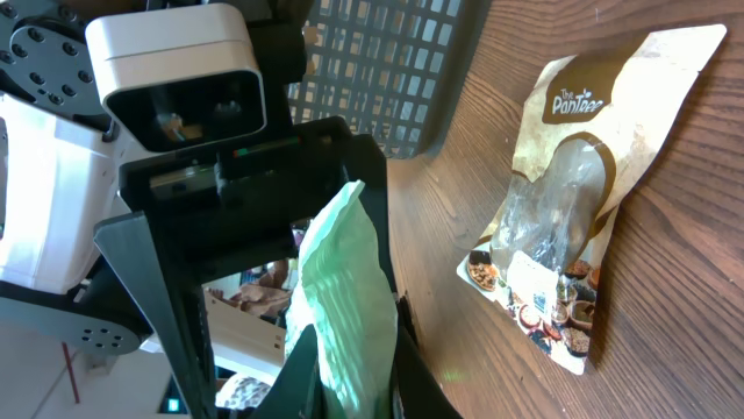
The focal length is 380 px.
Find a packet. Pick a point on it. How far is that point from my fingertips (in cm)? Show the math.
Where the fingertips would meet: pixel (367, 346), depth ≈ 9.5 cm
Packet: pixel (602, 104), depth ≈ 25.2 cm
Ahead = object depth - fingertip depth = 25.2 - 9.5 = 15.7 cm
Right of the fingertips ≈ 15.8 cm
Down from the fingertips ≈ -10.5 cm
Straight-line distance = √(ahead² + right² + down²) = √(15.7² + 15.8² + (-10.5)²) = 24.6 cm
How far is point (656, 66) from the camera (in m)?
0.225
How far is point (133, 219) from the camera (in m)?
0.131
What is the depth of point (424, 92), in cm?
53.4
